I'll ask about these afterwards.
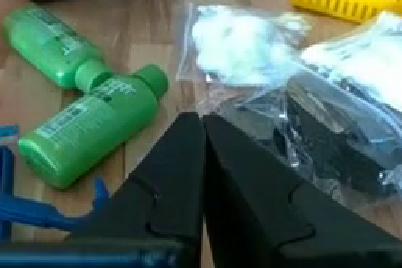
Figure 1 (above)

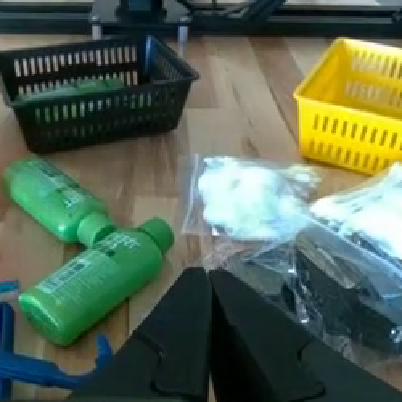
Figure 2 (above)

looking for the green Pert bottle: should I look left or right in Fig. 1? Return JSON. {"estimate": "left"}
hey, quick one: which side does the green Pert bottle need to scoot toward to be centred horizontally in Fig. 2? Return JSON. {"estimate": "right"}
